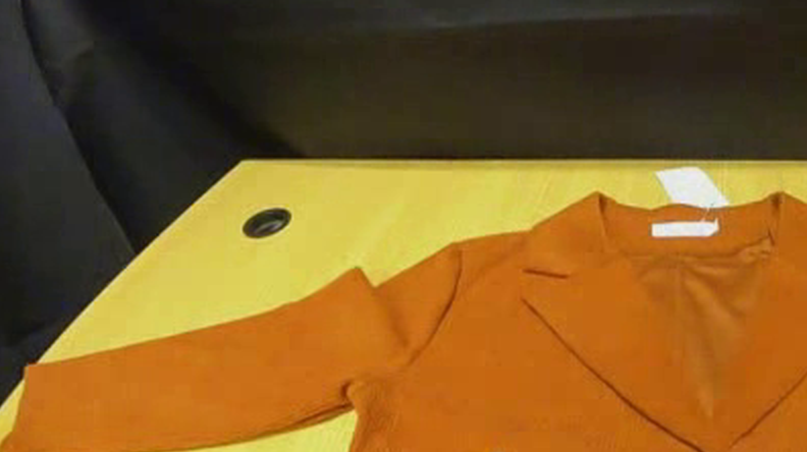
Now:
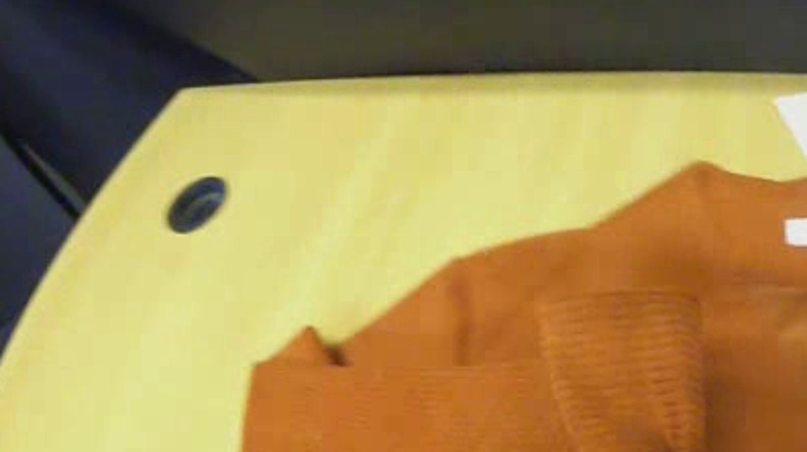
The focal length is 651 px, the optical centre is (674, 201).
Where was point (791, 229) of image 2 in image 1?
[655, 228]
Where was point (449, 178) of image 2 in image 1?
[450, 211]
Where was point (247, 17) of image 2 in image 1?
[315, 107]
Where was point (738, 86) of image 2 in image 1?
[635, 167]
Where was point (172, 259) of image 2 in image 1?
[245, 255]
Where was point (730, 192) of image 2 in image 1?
[618, 210]
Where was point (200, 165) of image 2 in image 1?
[263, 205]
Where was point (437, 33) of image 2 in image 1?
[448, 125]
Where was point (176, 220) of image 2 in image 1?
[249, 232]
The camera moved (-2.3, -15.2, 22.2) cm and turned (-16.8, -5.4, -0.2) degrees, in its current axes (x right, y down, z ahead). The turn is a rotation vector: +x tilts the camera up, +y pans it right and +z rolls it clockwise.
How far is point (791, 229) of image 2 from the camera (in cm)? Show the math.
Same point in image 1: (655, 228)
Lens distortion: small
With the camera's turn undone = (655, 228) rotated by (16.8, 5.4, 0.2) degrees = (717, 33)
Disparity in y = 33 - 229 = -196 px
Pixels from centre = 33 - 201 = -168 px
Depth = (focal length * move down - pixels from centre * move ahead) / disparity = (651 * (-15.2) - (-168) * 22.2) / (-196) = (-9895.2 - (-3729.6)) / (-196) = -6165.6 / (-196) = 31.5 cm
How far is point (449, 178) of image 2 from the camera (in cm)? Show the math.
Same point in image 1: (450, 211)
Lens distortion: too large to triangulate
Estimated depth ~ 37.8 cm
